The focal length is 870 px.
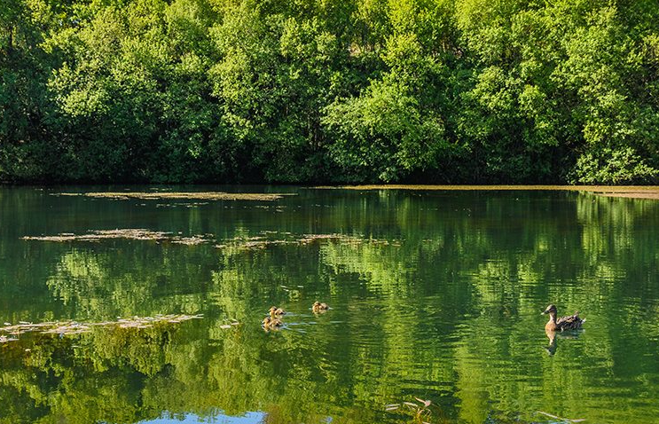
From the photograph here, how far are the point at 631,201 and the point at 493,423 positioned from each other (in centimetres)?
3208

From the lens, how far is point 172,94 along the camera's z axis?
56596 mm

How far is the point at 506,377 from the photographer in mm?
10817

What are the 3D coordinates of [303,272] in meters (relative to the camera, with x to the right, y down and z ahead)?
(-0.56, 1.32, 19.16)

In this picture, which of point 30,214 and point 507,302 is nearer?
point 507,302

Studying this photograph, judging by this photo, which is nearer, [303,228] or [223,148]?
[303,228]

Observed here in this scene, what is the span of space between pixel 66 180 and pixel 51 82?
6.40 m

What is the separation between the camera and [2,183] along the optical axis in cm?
5620

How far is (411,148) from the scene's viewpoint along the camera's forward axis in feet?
173

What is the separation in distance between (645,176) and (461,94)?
473 inches

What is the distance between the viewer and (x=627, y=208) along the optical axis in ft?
116

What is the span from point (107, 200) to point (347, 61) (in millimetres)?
21990

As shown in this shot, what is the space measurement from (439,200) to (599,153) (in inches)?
625

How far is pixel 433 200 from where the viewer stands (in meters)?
40.8

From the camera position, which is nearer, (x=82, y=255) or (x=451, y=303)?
(x=451, y=303)

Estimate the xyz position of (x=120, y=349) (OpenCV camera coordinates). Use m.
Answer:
(-2.94, 1.94, 12.51)

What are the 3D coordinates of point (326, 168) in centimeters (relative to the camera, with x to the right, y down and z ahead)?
(-16, -276, 5610)

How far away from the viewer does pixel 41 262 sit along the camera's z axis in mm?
20978

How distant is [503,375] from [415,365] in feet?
3.83

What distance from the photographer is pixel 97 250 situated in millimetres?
22860

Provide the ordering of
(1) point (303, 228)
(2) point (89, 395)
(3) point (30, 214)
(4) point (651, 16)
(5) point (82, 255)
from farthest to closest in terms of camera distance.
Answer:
1. (4) point (651, 16)
2. (3) point (30, 214)
3. (1) point (303, 228)
4. (5) point (82, 255)
5. (2) point (89, 395)

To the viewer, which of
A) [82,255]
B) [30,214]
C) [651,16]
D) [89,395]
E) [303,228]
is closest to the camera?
[89,395]

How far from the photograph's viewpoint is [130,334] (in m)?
13.4
